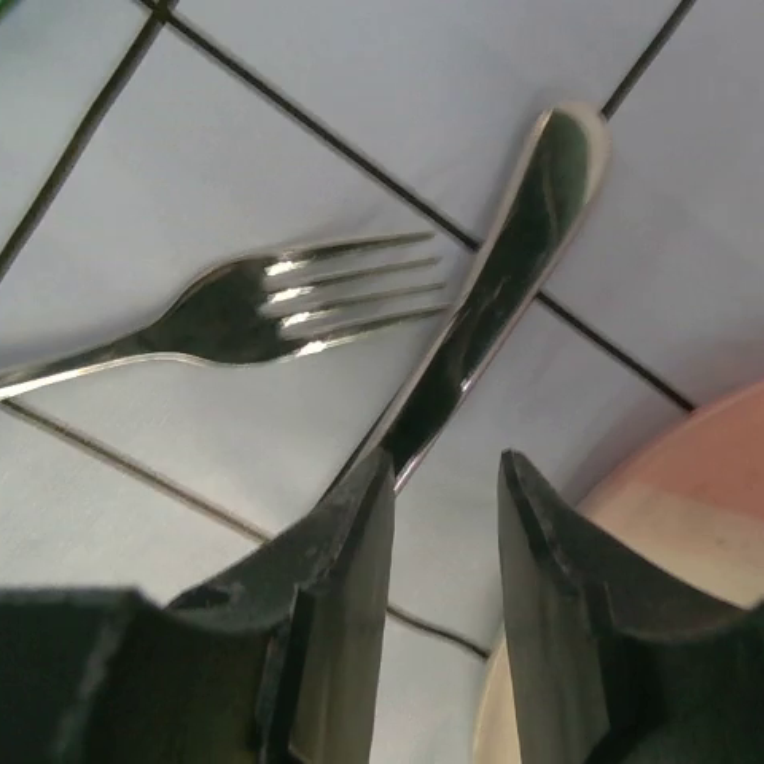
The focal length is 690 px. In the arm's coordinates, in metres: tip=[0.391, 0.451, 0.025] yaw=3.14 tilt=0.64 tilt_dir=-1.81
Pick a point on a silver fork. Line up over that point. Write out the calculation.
Silver fork: at (257, 314)
Going straight down, the gripper lands at: (437, 442)
Gap right in the picture ≈ -0.038 m
Gap up in the picture ≈ 0.031 m
Picture right, in the arm's axes = (cos(yaw), sin(yaw)) = (cos(3.14), sin(3.14)) = (-1.000, 0.002)
Picture up, in the arm's axes = (-sin(yaw), cos(yaw)) = (-0.002, -1.000)
Move = gap right * picture right + gap up * picture up = -0.038 * (-1.000, 0.002) + 0.031 * (-0.002, -1.000) = (0.038, -0.031) m
Goal = tip + move = (0.391, 0.451) + (0.038, -0.031) = (0.429, 0.420) m
Length of the move = sqrt(0.038^2 + (-0.031)^2) = 0.049 m
Lined up to begin with (within 0.02 m)? 0.049 >= 0.02, so no
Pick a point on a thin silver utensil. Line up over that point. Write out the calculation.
Thin silver utensil: at (567, 150)
Going straight down, the gripper lands at: (437, 442)
Gap right in the picture ≈ 0.029 m
Gap up in the picture ≈ 0.064 m
Picture right, in the arm's axes = (cos(yaw), sin(yaw)) = (cos(3.14), sin(3.14)) = (-1.000, 0.002)
Picture up, in the arm's axes = (-sin(yaw), cos(yaw)) = (-0.002, -1.000)
Move = gap right * picture right + gap up * picture up = 0.029 * (-1.000, 0.002) + 0.064 * (-0.002, -1.000) = (-0.029, -0.064) m
Goal = tip + move = (0.391, 0.451) + (-0.029, -0.064) = (0.362, 0.387) m
Length of the move = sqrt((-0.029)^2 + (-0.064)^2) = 0.070 m
Lined up to begin with (within 0.02 m)? 0.070 >= 0.02, so no
